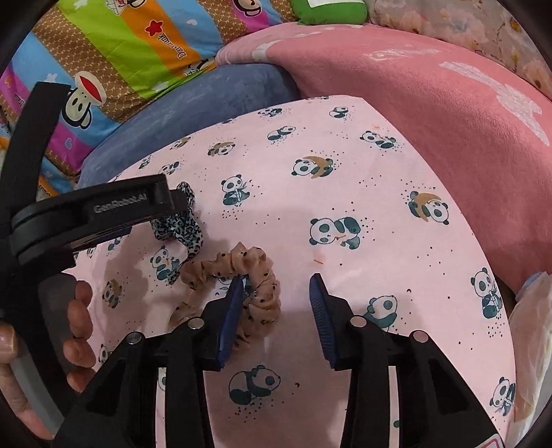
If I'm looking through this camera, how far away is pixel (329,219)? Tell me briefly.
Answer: The range from the camera to pixel (329,219) is 14.4 cm.
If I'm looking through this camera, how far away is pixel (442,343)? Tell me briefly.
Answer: The range from the camera to pixel (442,343) is 8.1 cm.
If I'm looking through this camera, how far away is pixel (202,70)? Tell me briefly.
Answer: The range from the camera to pixel (202,70) is 63.9 cm.
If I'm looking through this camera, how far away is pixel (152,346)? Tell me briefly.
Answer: The range from the camera to pixel (152,346) is 6.5 cm.
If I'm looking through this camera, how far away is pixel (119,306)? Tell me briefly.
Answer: The range from the camera to pixel (119,306) is 14.8 cm.
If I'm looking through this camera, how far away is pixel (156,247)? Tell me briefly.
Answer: The range from the camera to pixel (156,247) is 17.2 cm.
